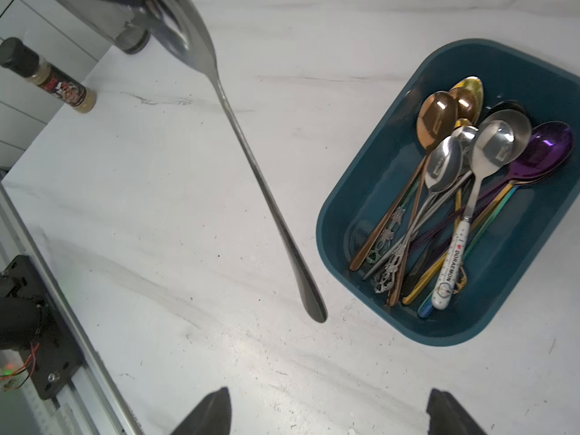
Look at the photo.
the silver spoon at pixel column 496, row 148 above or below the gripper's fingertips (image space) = above
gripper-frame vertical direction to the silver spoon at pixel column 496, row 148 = up
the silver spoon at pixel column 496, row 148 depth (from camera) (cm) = 28.3
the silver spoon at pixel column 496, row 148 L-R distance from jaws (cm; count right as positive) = 15.7
